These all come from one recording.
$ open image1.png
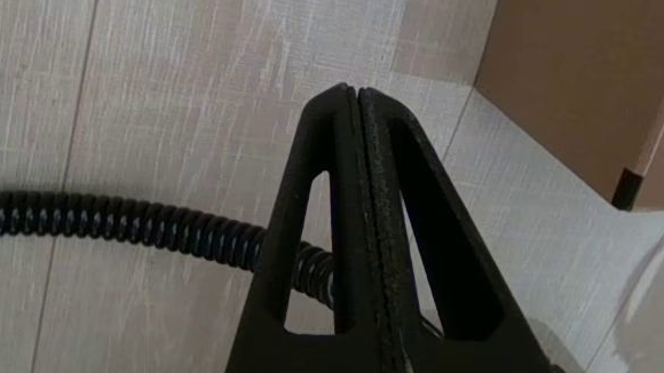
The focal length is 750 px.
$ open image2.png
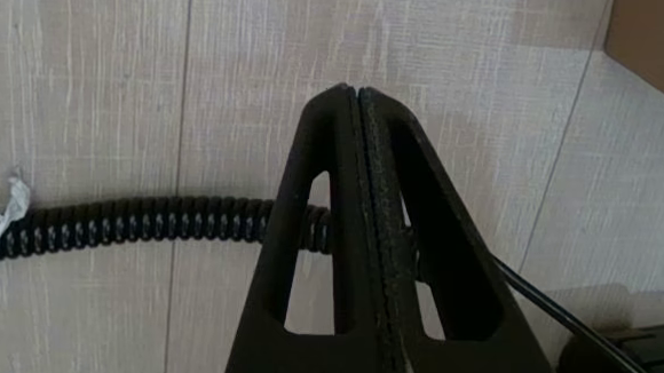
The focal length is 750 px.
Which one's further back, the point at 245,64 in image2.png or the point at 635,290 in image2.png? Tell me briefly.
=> The more distant is the point at 635,290 in image2.png.
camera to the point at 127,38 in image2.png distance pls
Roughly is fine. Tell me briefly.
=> Depth: 0.31 meters.
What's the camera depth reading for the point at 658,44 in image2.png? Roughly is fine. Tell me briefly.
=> Approximately 0.34 meters.
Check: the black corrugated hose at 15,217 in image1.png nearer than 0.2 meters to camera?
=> no
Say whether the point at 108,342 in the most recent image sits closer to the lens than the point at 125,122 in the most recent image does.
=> no
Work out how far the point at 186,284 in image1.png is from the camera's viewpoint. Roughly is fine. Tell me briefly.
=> 0.41 meters from the camera.
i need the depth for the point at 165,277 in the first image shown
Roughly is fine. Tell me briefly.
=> Roughly 0.40 meters.
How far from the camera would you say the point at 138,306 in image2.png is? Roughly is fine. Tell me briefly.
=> I'd say 0.39 meters.
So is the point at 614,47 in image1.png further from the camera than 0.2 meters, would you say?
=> yes
